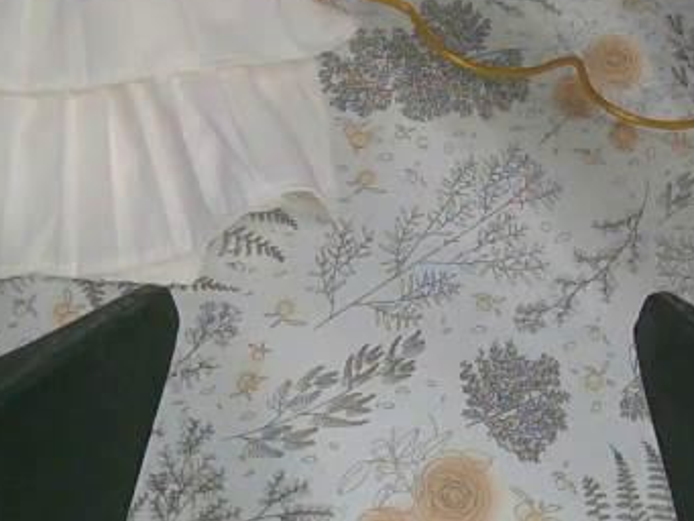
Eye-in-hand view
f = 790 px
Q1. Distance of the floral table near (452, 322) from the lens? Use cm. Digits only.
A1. 42.6

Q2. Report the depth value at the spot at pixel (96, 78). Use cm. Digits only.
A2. 40.2

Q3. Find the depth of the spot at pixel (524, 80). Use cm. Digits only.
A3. 48.0

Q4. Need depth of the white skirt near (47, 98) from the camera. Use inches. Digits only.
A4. 15.9

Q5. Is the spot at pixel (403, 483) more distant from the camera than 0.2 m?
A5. Yep.

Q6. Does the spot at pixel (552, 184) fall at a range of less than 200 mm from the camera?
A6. Nope.

